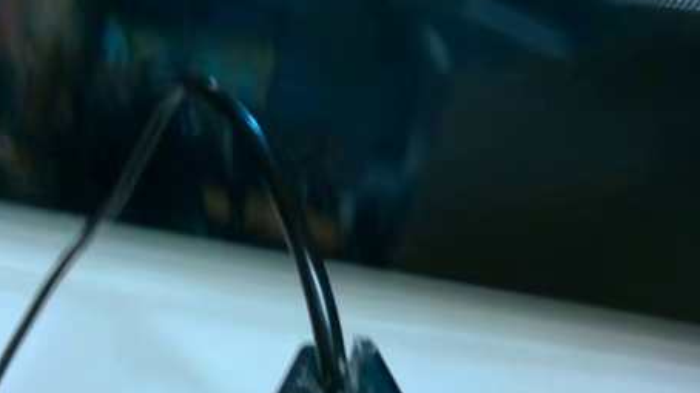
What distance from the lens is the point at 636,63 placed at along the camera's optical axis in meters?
0.456

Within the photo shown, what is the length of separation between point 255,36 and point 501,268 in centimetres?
31.8

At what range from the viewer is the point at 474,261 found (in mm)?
490

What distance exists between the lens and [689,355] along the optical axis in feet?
1.594

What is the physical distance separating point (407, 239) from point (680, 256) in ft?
0.872

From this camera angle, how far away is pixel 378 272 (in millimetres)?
486

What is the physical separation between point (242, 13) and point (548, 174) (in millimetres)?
314

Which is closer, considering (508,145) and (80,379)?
(80,379)

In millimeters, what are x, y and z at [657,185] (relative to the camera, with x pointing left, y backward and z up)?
(-288, -480, 10)

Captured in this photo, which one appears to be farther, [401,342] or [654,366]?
[654,366]

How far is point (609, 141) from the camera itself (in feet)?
1.542

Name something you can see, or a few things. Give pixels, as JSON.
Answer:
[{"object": "black cable", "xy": [319, 301]}]

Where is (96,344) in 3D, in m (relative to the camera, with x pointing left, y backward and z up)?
(0.193, -0.366, -0.113)

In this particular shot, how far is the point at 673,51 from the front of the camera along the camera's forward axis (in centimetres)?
45.5

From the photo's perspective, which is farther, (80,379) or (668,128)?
(668,128)

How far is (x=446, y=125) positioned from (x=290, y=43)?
6.22 inches

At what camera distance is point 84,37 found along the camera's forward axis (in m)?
0.438

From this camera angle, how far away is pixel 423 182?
0.473m
